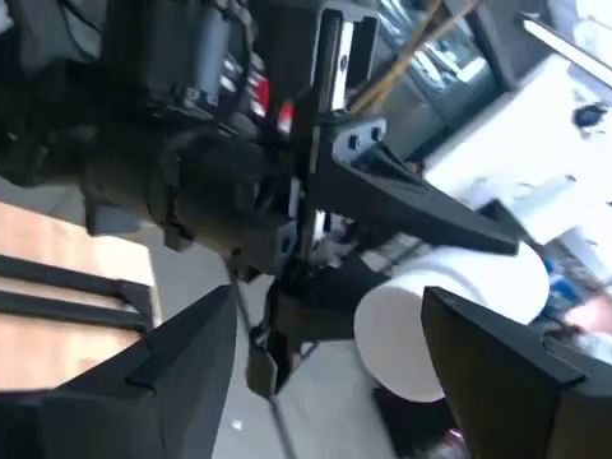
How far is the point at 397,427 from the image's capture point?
8.100ft

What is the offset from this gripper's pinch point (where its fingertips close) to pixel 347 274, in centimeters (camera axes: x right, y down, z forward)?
(1.0, 0.1, 7.1)

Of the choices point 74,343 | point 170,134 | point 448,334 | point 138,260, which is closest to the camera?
point 448,334

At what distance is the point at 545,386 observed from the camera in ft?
0.204

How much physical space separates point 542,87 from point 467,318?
11.542ft

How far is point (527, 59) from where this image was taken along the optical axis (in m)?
2.953

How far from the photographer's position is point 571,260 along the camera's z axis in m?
3.070

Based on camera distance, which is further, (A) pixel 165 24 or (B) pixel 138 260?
(B) pixel 138 260

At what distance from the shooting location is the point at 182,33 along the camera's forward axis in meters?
0.193

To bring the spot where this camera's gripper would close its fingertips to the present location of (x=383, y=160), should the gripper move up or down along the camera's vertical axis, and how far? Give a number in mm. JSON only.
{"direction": "up", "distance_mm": 46}

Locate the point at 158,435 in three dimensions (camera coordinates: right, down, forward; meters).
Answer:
(-0.021, 0.030, 0.059)

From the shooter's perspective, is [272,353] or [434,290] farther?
[272,353]

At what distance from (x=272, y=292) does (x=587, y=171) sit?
3487 millimetres

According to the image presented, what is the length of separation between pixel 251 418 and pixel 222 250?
189.6cm

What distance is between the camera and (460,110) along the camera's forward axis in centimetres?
311.5

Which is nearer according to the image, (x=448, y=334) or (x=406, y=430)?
(x=448, y=334)

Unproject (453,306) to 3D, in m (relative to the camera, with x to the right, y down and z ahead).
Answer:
(0.032, 0.017, 0.091)

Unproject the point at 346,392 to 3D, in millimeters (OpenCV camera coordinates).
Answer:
(250, 1015, 2588)

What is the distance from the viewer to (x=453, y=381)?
0.090 m

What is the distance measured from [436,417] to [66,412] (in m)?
2.671

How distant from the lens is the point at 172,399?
0.209 ft

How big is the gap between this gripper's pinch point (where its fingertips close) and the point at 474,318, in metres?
0.036

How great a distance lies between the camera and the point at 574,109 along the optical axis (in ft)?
9.682

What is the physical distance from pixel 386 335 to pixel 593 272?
355.4 centimetres

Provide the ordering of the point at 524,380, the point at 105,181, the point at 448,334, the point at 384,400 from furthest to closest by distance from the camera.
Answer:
the point at 384,400, the point at 105,181, the point at 448,334, the point at 524,380

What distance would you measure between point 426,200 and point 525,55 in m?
3.402

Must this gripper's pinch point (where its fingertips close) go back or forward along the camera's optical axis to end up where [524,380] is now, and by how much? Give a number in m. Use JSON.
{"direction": "back", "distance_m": 0.043}
